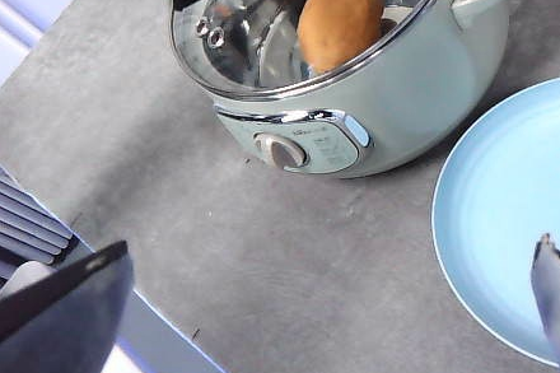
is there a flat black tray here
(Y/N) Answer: N
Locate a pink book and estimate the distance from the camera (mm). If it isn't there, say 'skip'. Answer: skip
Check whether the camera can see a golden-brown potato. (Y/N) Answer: Y
